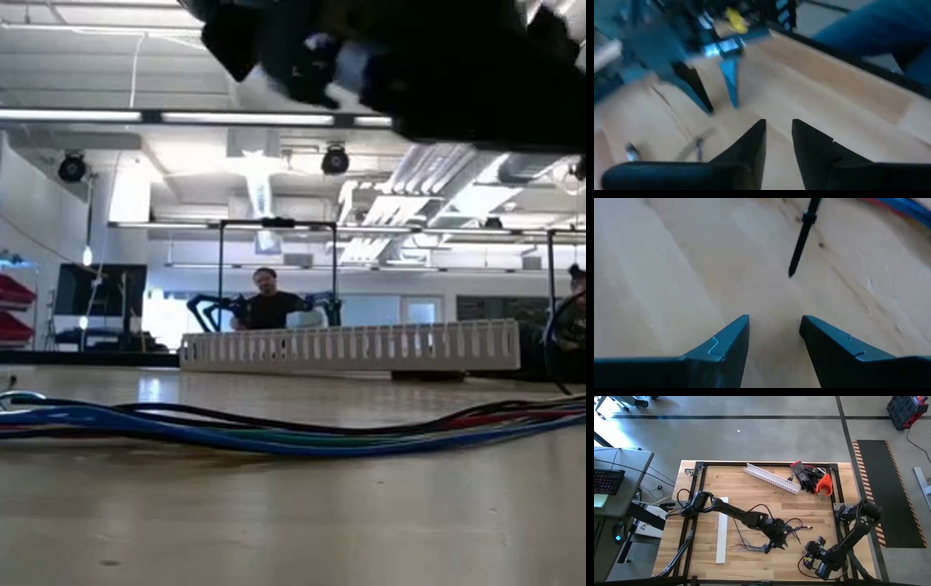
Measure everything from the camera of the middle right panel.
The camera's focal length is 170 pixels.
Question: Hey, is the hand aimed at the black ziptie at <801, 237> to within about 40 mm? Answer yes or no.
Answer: No.

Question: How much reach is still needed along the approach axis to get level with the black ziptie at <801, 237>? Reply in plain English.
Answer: The forward offset of the black ziptie at <801, 237> from the gripper's fingertips along the gripper's axis is 3.7 cm.

